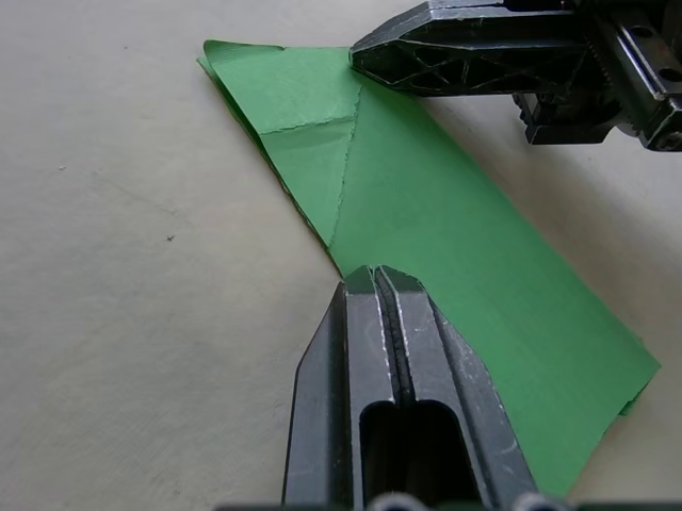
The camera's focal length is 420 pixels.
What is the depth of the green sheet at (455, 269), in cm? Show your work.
Real size ≈ 15.3 cm
Edge pixels: (248, 45), (604, 430)
Size in the image = √((604 − 248)² + (430 − 45)²) = 524 px
Depth = focal length × real size / size in the image = 420 × 15.3 / 524 = 12.3 cm
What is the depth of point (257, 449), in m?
0.083
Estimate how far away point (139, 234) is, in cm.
9.4
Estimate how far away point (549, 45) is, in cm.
12.7
